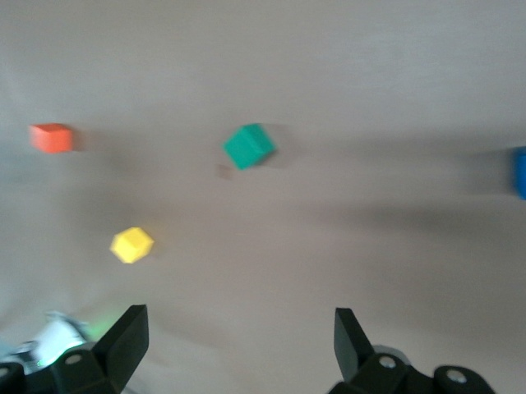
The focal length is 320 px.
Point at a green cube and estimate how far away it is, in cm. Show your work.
Position in the image: (248, 147)
Endpoints: (229, 159), (267, 134)
Size in pixels = √((267 − 229)² + (159 − 134)²) = 45 px
Actual size ≈ 6.9 cm
Distance = focal length × actual size ÷ size in pixels = 320 × 6.9 ÷ 45 = 49.1 cm
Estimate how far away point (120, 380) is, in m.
0.122
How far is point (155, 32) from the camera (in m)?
0.528
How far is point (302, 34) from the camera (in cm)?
42.6
